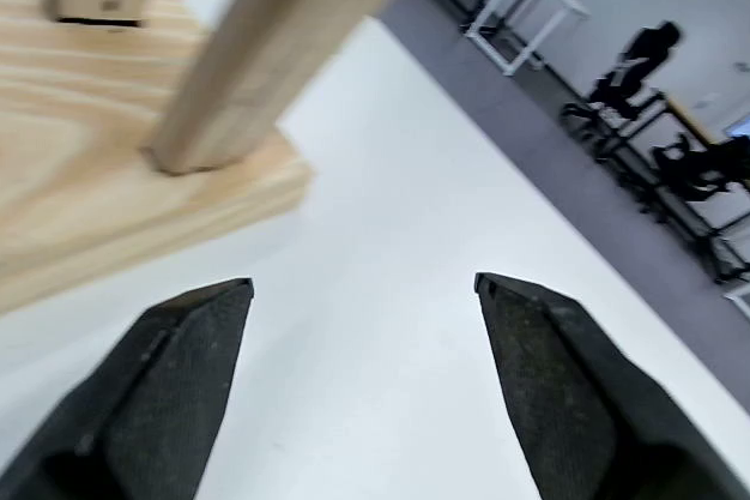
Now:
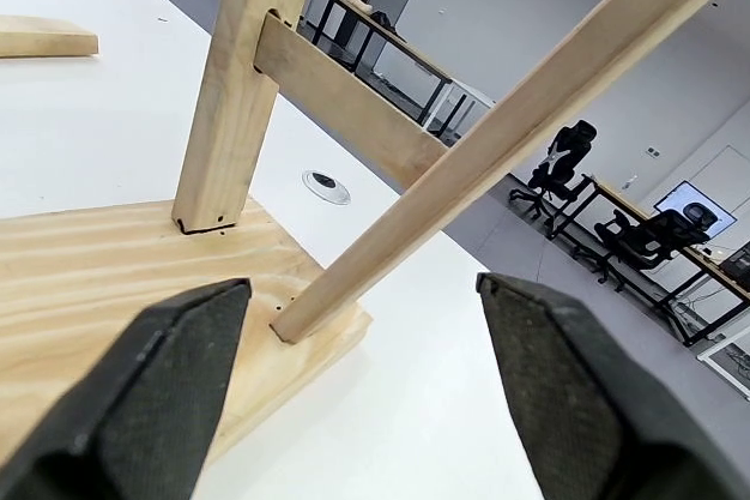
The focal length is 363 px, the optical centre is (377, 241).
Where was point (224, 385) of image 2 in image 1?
on the gripper
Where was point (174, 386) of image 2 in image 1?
on the gripper
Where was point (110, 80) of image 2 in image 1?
out of view
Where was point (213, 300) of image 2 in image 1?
on the gripper
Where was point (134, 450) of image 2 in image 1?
on the gripper
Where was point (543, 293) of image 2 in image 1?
on the gripper
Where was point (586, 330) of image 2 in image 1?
on the gripper
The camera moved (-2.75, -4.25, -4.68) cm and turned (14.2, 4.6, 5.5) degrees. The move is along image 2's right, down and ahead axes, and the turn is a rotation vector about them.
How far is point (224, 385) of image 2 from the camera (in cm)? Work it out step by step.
Match in image 1: it moves with the camera, so can't triangulate
Depth ≈ 8.8 cm
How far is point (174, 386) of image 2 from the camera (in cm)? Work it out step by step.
Match in image 1: it moves with the camera, so can't triangulate
Depth ≈ 6.4 cm
